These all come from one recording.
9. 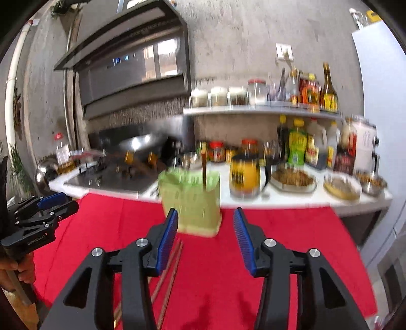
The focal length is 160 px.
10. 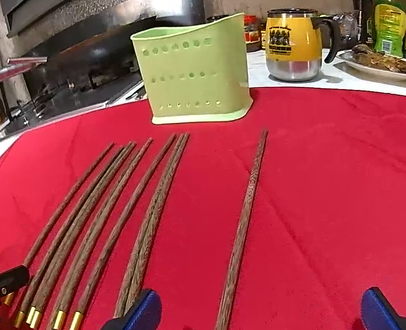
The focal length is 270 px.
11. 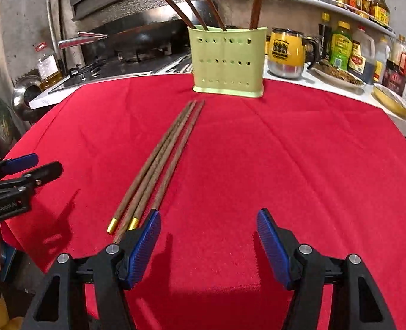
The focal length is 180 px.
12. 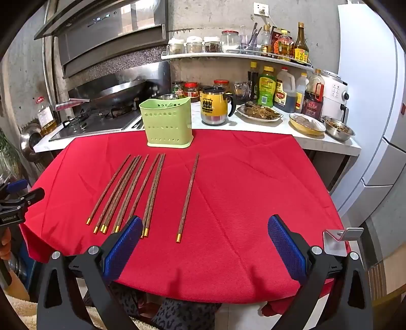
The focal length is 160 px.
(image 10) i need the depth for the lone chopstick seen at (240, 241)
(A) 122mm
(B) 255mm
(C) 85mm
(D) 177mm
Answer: D
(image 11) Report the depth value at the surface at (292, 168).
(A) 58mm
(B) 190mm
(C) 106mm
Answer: B
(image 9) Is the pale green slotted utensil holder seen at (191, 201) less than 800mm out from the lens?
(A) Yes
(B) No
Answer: A
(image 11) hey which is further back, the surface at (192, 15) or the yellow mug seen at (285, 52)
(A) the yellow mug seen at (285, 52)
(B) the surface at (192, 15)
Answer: B
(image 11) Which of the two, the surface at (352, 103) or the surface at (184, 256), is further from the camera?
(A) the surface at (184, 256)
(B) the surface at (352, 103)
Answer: B
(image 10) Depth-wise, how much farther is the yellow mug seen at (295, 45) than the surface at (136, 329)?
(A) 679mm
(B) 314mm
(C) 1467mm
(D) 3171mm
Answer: B
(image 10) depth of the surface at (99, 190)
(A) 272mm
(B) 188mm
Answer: A
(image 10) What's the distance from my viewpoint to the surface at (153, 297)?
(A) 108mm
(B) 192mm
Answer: A
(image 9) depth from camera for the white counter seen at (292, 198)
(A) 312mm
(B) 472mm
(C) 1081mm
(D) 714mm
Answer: B
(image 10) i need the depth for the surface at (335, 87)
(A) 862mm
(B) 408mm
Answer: B
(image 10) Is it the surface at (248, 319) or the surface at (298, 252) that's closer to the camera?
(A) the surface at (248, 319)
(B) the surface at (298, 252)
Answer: A
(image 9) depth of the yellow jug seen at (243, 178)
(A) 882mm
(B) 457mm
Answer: B
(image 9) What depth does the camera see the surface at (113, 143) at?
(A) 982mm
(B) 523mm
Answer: A
